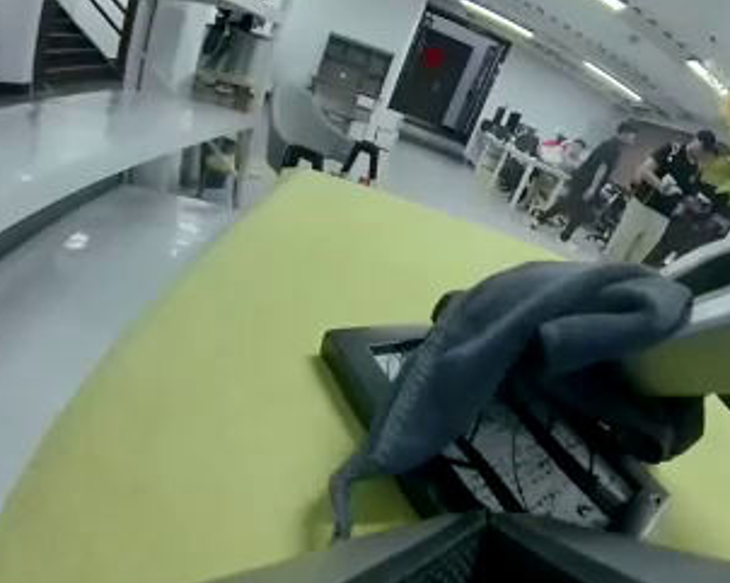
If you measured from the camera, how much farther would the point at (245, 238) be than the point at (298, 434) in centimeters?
12.6 centimetres
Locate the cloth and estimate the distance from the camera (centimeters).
(535, 320), 11.1 centimetres
